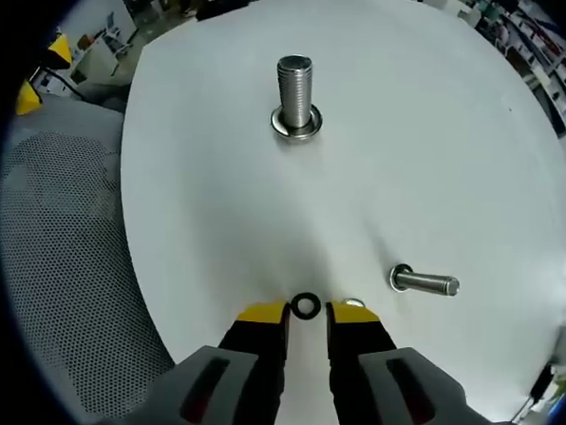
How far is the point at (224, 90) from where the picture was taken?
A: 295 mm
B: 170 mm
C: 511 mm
B
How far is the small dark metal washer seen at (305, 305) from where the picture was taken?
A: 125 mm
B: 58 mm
A
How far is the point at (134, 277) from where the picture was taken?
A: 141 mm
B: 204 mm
A
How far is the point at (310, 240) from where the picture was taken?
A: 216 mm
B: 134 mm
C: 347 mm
B
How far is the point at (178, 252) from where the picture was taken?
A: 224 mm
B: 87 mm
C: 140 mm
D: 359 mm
C
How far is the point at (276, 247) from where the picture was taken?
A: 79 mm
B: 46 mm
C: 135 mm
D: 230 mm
C
